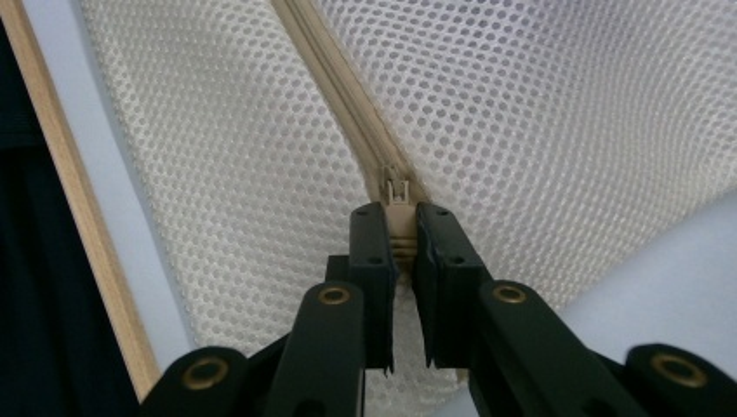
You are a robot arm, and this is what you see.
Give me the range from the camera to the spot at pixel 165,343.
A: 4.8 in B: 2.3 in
A
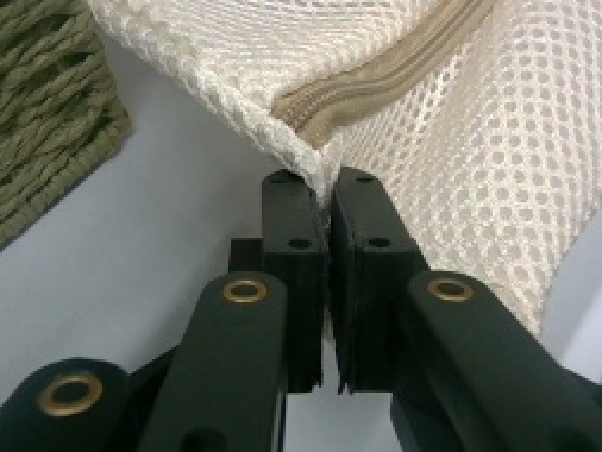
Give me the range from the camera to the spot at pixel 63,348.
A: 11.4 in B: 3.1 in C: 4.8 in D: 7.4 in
C
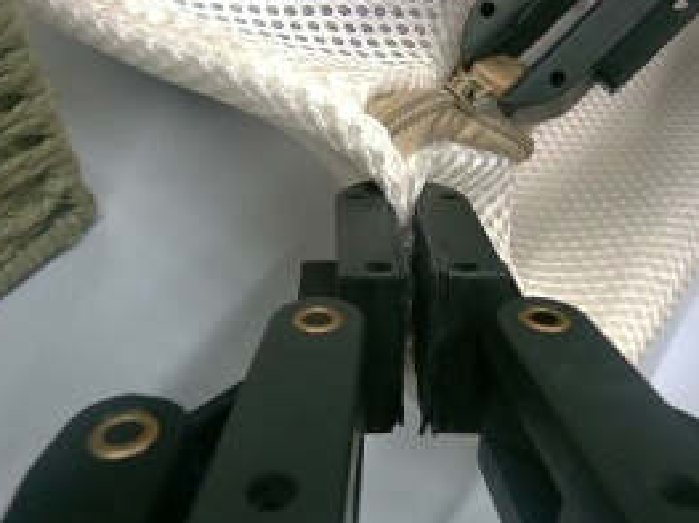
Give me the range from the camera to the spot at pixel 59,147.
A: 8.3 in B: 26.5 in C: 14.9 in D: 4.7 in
D
